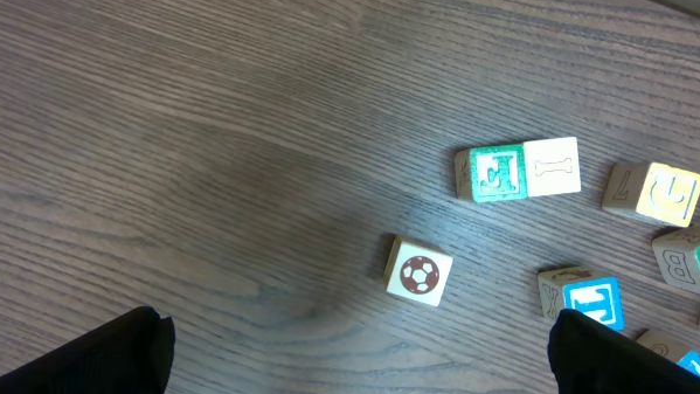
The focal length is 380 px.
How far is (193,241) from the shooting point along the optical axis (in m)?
0.242

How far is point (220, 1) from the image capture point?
0.784ft

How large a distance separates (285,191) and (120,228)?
0.110 metres

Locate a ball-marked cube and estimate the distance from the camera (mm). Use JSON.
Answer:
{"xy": [416, 272], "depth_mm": 211}

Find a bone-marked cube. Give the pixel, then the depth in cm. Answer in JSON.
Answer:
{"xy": [554, 168], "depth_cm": 20.9}

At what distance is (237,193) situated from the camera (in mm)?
241

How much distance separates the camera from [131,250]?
0.242m

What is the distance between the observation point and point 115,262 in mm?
242

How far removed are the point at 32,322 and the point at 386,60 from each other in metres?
0.285

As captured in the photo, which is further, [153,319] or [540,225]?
[540,225]

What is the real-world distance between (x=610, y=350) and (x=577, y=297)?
6.39 inches

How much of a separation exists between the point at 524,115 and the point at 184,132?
216 mm

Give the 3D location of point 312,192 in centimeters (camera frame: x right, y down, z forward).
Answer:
(-2.4, -0.3, 24.1)

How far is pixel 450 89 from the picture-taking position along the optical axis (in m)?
0.239

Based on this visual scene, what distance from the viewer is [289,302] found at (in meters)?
0.242

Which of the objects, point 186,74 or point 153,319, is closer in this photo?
point 153,319

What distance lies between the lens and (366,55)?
0.239 m

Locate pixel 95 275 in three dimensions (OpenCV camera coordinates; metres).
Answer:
(-0.165, 0.051, 0.242)

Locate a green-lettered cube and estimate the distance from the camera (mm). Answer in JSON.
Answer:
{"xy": [494, 173], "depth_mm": 209}
